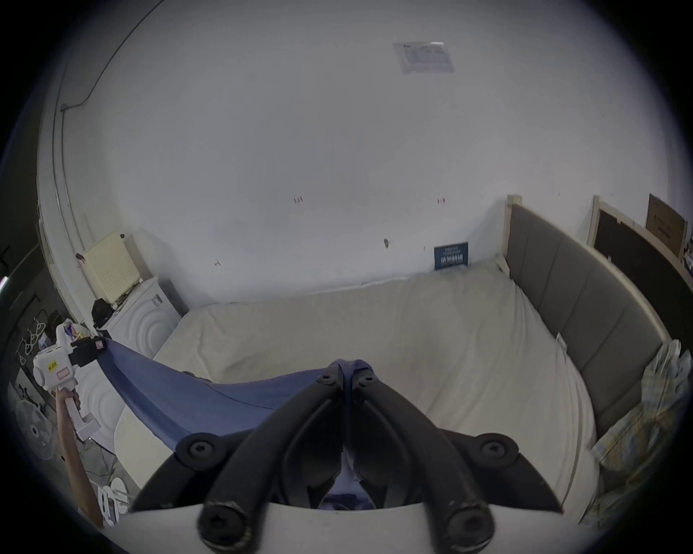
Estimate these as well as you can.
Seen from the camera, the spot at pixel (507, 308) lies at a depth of five hundred ninety-three millimetres.
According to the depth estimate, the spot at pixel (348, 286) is one thousand thirty-five millimetres from the camera.
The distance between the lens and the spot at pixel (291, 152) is seven hundred forty millimetres.
